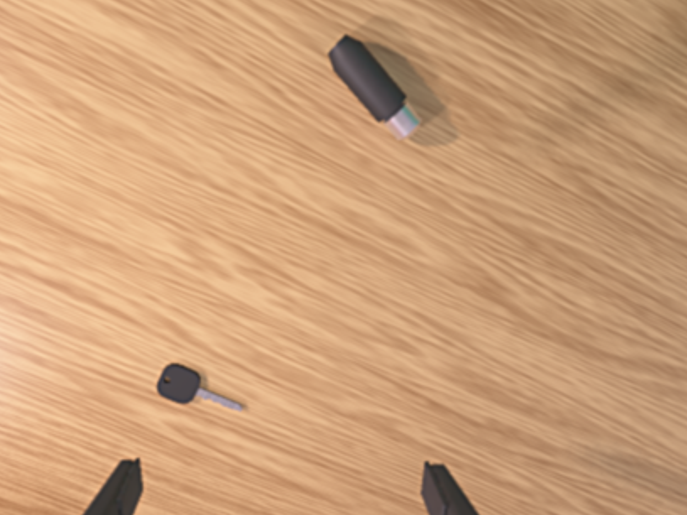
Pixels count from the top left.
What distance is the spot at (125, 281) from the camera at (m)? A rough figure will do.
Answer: Somewhere near 0.22 m.
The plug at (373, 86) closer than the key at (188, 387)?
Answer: Yes
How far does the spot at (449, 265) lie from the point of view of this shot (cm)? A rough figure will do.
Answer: Its depth is about 25 cm.
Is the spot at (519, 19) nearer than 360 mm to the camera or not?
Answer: Yes
